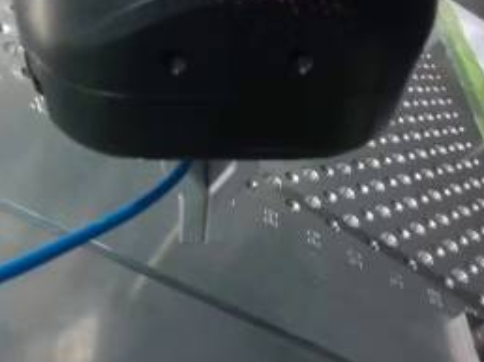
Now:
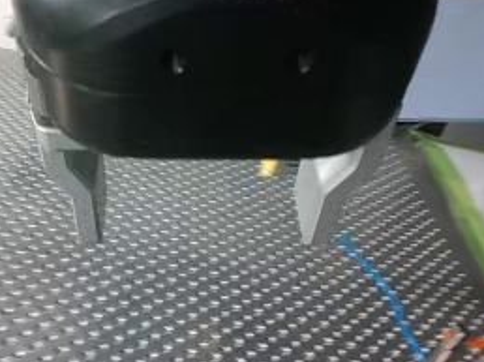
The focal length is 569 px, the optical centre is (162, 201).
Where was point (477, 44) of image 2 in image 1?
out of view
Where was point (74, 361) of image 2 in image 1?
out of view
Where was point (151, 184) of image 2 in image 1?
out of view
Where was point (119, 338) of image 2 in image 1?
out of view
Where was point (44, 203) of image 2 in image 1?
out of view
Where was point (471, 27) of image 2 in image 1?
out of view
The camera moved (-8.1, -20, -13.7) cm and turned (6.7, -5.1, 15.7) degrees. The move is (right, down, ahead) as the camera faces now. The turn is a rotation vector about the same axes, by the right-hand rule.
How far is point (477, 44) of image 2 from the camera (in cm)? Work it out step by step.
Same point in image 1: out of view, so can't triangulate
Depth by eye ~ 105.6 cm
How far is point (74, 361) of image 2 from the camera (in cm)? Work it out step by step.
Same point in image 1: out of view, so can't triangulate
Depth by eye ~ 43.3 cm
